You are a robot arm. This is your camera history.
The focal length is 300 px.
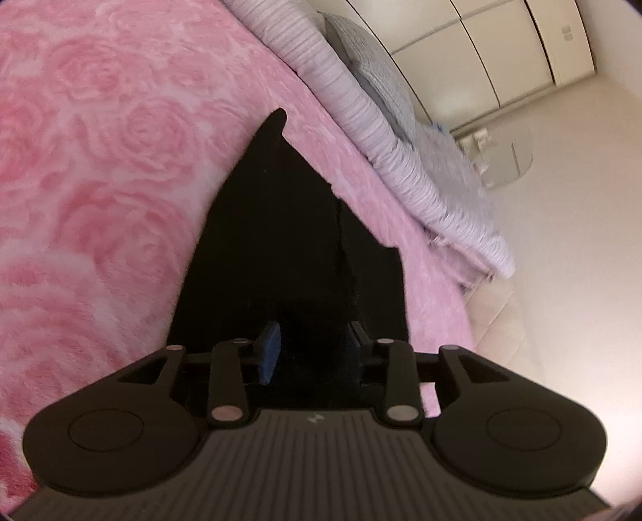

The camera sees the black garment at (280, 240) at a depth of 12 in.
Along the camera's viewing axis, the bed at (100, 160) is 7 in out.
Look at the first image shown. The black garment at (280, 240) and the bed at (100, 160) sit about 8 in from each other.
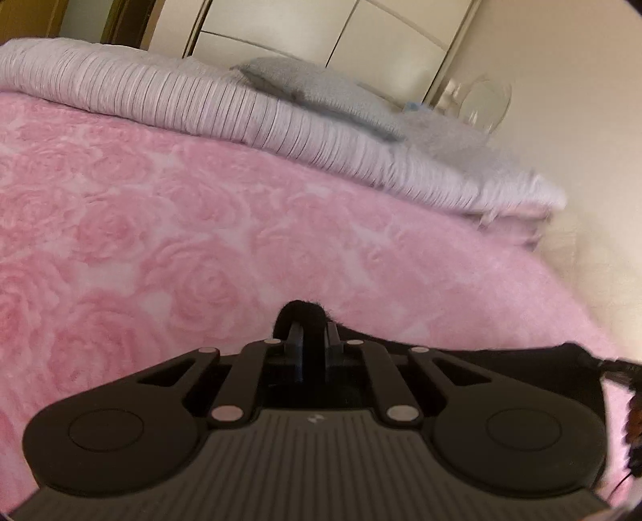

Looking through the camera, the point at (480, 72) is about 62 in away.
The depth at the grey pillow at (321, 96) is 23 in.
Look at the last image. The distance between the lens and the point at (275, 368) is 4 in.
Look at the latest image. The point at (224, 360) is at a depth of 3 in.
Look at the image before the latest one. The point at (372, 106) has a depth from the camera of 27 in.
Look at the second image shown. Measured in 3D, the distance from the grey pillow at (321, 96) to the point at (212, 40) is 57 in.
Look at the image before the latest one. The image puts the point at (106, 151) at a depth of 7 in.
